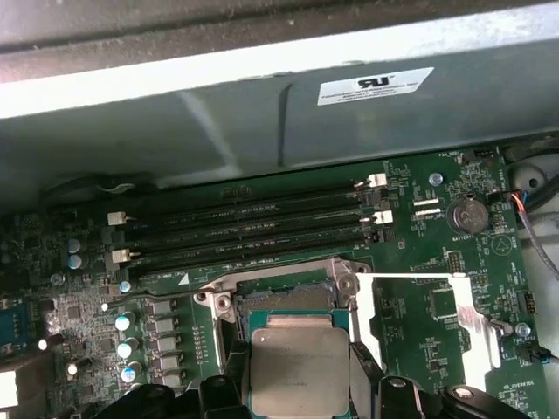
Could you estimate how far the green motherboard at pixel column 489, row 253 is from the camera?
[1] 4 in
[2] 32 in
[3] 8 in
[4] 16 in
3
depth of the thin silver locking lever at pixel column 410, row 276
[1] 16 in
[2] 4 in
[3] 8 in
[4] 33 in
3
How far does the camera sit from point column 109, row 183?
[1] 3 in
[2] 2 in
[3] 7 in
[4] 4 in
3
Point column 31, row 327 — depth?
[1] 5 in
[2] 8 in
2
is the camera less than 4 in away from point column 307, row 296
[1] No
[2] Yes
1
Range to point column 82, row 180?
[1] 12 in
[2] 23 in
[3] 6 in
[4] 3 in
3
Along the viewing direction, how far away is point column 534, row 234?
[1] 2 in
[2] 5 in
[3] 7 in
[4] 3 in
3
